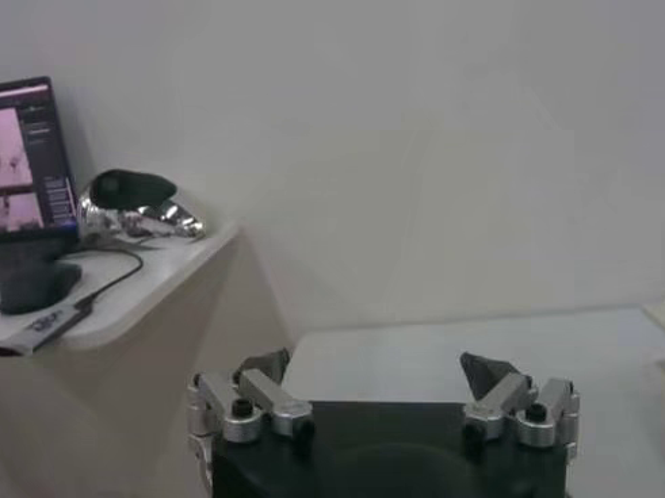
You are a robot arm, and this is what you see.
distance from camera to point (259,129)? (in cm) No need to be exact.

Maybe 67 cm.

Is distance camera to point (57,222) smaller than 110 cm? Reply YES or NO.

YES

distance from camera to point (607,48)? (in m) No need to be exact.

It's about 0.55 m away.

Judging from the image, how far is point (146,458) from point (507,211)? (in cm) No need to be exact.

approx 85 cm

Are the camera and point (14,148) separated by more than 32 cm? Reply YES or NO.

YES

